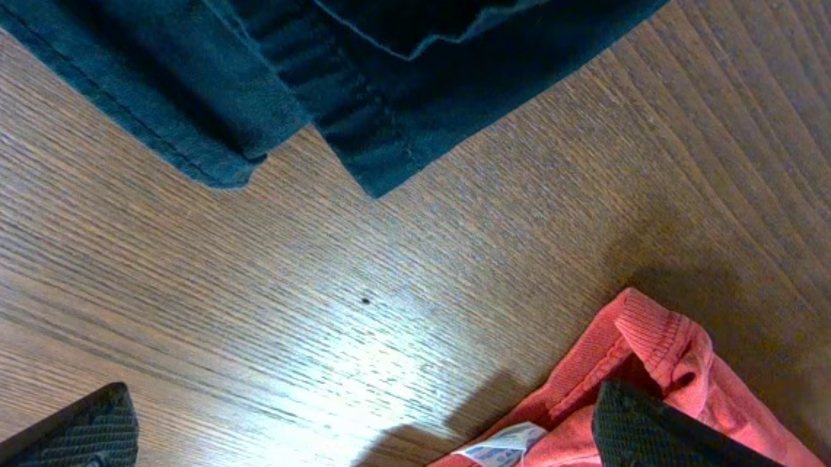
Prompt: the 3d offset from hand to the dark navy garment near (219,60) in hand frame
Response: That's 2.8 cm to the left, 6.3 cm up and 2.5 cm forward.

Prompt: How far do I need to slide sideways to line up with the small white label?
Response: Close to 5.7 cm to the right.

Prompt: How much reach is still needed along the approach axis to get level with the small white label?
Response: That'd be 7.1 cm.

